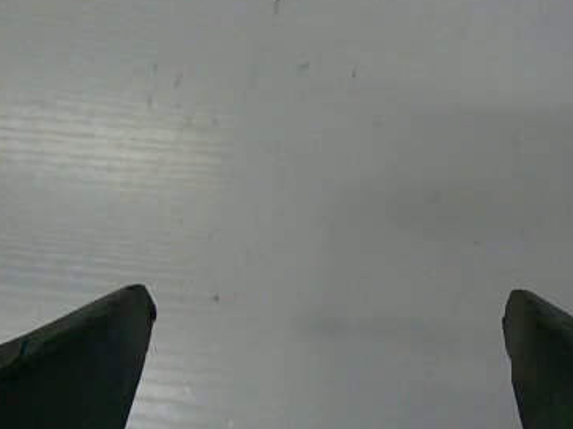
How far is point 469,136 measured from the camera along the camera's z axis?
0.243 metres

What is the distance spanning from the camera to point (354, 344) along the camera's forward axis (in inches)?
9.65

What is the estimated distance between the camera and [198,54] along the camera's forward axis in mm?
256

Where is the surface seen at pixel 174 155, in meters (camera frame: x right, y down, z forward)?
(-0.044, -0.024, 0.255)

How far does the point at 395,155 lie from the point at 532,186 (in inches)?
2.22

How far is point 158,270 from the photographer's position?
254 mm

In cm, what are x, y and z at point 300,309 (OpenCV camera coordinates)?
(0.6, 3.8, 24.8)

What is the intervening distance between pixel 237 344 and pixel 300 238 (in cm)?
4.9

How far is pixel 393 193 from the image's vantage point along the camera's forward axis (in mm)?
245

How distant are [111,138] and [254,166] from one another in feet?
0.195

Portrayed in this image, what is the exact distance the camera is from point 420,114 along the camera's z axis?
245 millimetres

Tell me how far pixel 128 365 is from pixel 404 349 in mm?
133

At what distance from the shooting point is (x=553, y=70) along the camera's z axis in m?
0.240

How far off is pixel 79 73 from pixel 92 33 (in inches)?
0.66

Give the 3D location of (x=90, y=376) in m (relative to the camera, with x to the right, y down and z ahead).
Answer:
(-0.037, 0.031, 0.121)

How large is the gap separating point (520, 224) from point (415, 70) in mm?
75

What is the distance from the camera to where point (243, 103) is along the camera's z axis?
0.253 metres

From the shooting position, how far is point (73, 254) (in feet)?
0.847
